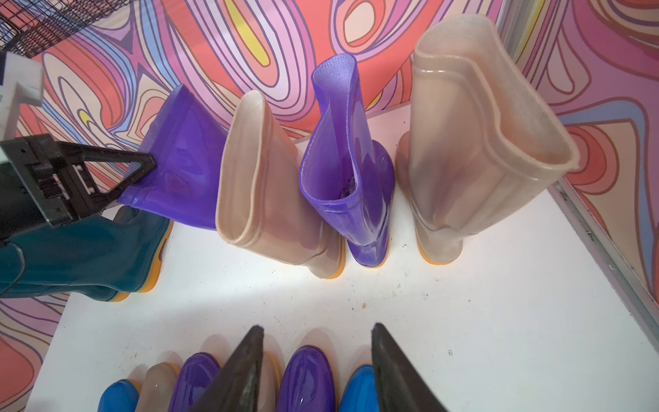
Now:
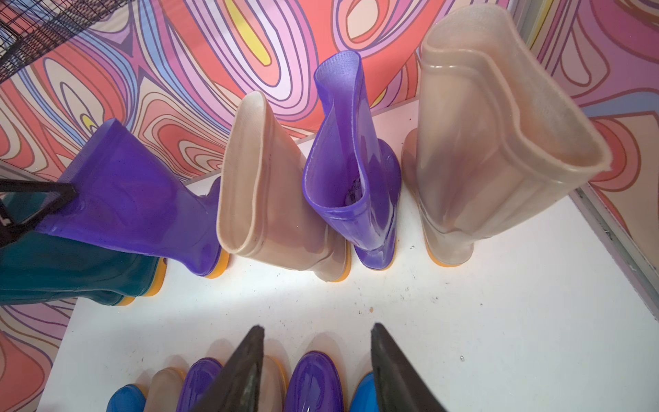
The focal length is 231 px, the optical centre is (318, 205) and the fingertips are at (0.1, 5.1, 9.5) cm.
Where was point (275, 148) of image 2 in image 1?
[273, 145]
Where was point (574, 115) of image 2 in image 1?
[548, 118]
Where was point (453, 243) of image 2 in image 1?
[443, 240]
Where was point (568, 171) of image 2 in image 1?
[542, 169]
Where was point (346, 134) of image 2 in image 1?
[341, 134]
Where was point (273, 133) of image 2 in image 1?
[271, 131]
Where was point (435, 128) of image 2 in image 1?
[426, 129]
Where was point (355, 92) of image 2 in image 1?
[350, 93]
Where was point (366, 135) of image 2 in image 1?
[360, 136]
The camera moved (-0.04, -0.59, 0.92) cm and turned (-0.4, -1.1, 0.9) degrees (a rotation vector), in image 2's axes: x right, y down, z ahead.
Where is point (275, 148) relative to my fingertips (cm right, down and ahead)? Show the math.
In image 1: (273, 145)
Lens distortion: small
Corrected for the turn = (273, 145) rotated by (0.4, 1.1, -0.9) degrees = (277, 144)
Parallax in y = 144 - 148 = -4 px, too small to triangulate
Estimated depth ~ 22.7 cm
Right of the camera ~ -4.2 cm
Down from the camera ~ -5.3 cm
Offset = (right, down, depth) - fingertips = (-4.2, -5.3, 22.7) - (0.1, 5.1, 9.5) = (-4.3, -10.4, 13.2) cm
Would closing now pinch that exact spot? no
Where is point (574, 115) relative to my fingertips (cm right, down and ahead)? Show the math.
In image 1: (548, 118)
Lens distortion: small
Corrected for the turn = (548, 118) rotated by (0.4, 1.1, -0.9) degrees = (556, 111)
Parallax in x = 556 - 574 = -18 px
Pixels from centre = 556 - 318 = 238 px
Depth = (focal length * move right - pixels from centre * move ahead) / parallax = (231 * (-0.04) - 238 * 0.92) / (-18) = (-9.24 - 218.96) / (-18) = -228.2 / (-18) = 12.7 cm
Right of the camera ~ 14.2 cm
Down from the camera ~ -4.6 cm
Offset = (right, down, depth) - fingertips = (14.2, -4.6, 12.7) - (0.1, 5.1, 9.5) = (14.1, -9.7, 3.2) cm
Would closing now pinch that exact spot? no
